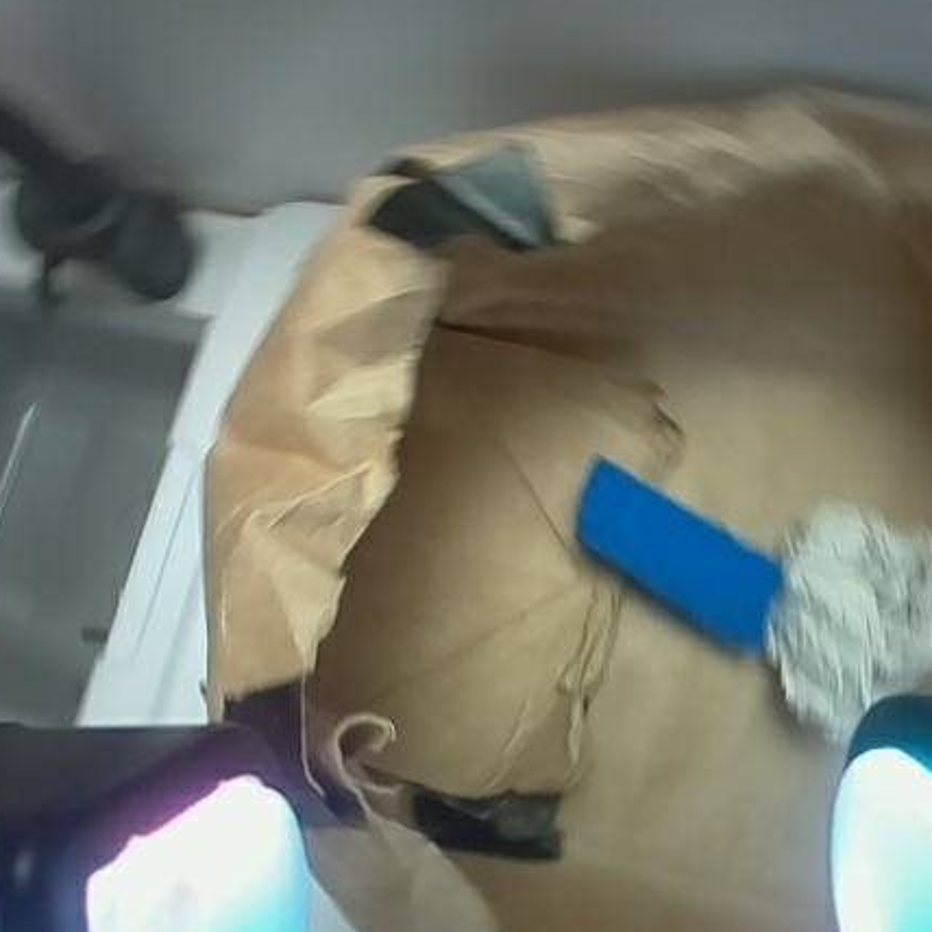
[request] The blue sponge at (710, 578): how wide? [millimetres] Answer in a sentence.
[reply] The blue sponge at (710, 578) measures 28 millimetres across.
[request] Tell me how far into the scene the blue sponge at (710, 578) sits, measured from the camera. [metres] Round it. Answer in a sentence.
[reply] Relative to the camera, the blue sponge at (710, 578) sits at a depth of 0.22 metres.
